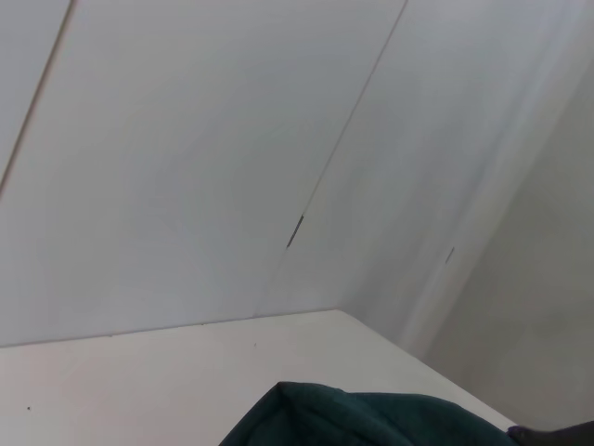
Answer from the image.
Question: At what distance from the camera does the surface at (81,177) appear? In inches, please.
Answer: Close to 16.0in.

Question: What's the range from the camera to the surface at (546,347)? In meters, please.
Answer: Maybe 1.590m.

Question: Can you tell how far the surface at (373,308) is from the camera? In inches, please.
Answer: The camera is 42.5in from the surface at (373,308).

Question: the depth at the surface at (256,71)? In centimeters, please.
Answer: That's 49.6cm.

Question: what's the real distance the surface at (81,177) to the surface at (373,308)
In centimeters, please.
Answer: The distance is about 76.4cm.

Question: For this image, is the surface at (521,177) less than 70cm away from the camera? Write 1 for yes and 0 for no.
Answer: 0

